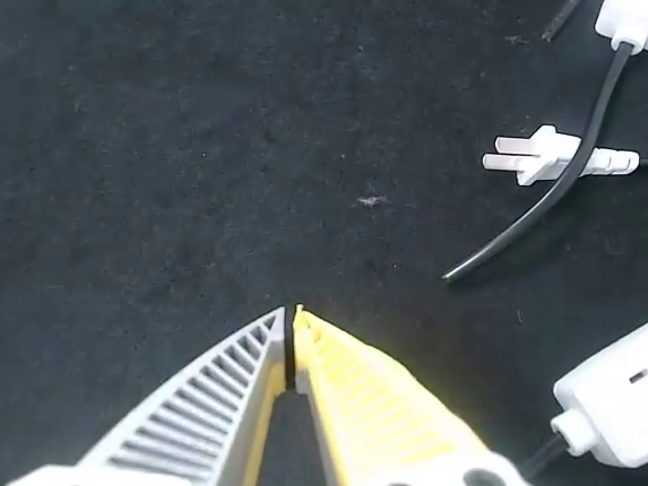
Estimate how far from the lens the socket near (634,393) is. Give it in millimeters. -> 148 mm
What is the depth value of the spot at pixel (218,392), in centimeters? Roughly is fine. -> 10 cm
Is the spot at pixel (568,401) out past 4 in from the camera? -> Yes
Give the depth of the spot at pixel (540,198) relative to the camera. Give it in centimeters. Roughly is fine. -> 19 cm
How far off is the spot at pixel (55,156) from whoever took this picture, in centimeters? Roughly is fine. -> 21 cm
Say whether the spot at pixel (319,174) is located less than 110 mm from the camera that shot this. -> No
